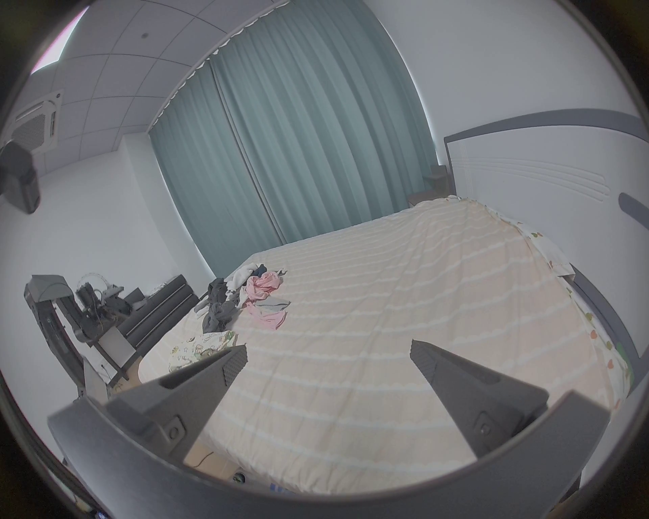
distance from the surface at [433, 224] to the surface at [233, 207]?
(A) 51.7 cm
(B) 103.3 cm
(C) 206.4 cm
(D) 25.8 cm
C

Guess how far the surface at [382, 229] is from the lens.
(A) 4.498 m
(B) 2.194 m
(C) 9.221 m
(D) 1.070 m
D

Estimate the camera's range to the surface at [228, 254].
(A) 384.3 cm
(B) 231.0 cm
B

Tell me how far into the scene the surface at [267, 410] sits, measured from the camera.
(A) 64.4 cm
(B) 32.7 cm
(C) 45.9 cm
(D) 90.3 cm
B

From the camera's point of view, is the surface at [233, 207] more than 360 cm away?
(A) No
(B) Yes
A

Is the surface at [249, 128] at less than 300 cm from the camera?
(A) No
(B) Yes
B

